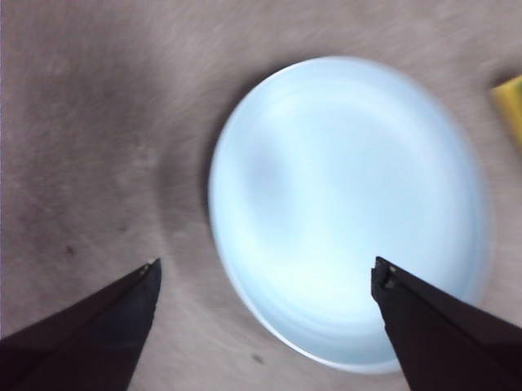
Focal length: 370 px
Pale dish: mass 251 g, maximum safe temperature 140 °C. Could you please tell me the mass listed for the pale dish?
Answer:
The pale dish's listed mass is 251 g.
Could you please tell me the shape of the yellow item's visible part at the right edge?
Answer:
Angular, with a straight-edged corner
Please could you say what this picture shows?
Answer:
The picture shows a pale, rounded dish on a grey-brown surface, with dark gripper fingers in the foreground and a bit of something yellow at the right.
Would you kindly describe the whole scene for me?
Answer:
A pale bluish-white dish lies on a mottled grey-brown surface, and it looks empty. Two dark gripper fingers reach in from the bottom of the view, with one overlapping the dish's edge. Part of a yellow object can be seen at the right edge.
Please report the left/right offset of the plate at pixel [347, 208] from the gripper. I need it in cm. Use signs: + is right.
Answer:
5.9
